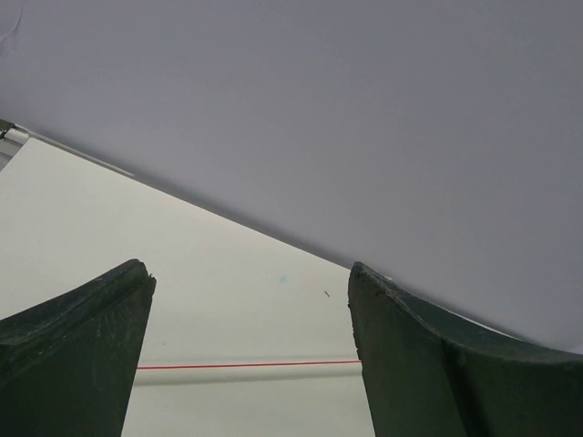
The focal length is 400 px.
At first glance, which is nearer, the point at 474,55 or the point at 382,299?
the point at 382,299

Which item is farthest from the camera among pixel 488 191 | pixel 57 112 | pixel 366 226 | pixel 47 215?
pixel 366 226

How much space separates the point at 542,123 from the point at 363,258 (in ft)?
1.118

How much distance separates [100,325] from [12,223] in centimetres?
47.3

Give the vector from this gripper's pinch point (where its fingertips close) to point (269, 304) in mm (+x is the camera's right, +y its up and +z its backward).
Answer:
(-18, -111, -443)

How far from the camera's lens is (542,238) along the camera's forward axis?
2.160ft

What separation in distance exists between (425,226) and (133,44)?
1.654 ft

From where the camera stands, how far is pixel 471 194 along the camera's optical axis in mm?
601

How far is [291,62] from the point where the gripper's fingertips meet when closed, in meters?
0.382

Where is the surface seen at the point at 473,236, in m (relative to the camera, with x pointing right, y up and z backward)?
(0.295, -0.029, -0.667)

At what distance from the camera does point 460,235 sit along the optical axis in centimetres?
66.7

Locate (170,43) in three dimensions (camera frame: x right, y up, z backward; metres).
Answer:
(-0.145, 0.210, -0.463)

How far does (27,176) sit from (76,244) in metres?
0.123

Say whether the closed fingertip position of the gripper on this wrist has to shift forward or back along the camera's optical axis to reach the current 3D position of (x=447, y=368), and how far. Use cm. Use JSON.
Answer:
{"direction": "back", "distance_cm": 8.0}

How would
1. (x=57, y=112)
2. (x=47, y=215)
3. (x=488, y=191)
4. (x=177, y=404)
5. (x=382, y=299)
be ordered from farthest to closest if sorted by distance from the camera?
1. (x=488, y=191)
2. (x=57, y=112)
3. (x=47, y=215)
4. (x=177, y=404)
5. (x=382, y=299)

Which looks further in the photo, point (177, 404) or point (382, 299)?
point (177, 404)

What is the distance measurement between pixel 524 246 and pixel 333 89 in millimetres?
428

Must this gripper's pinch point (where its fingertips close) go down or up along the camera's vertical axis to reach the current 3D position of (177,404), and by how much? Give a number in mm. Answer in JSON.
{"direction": "down", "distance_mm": 198}

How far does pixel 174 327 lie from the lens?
49.6cm

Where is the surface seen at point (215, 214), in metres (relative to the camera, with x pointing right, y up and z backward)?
(-0.131, 0.007, -0.669)

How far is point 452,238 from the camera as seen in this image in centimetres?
67.6

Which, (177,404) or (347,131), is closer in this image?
(177,404)

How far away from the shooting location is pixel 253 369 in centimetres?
51.7

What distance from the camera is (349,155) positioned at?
56.4cm

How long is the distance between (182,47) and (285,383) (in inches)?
17.70

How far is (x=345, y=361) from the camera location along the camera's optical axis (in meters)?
0.597

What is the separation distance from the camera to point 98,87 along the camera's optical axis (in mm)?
512
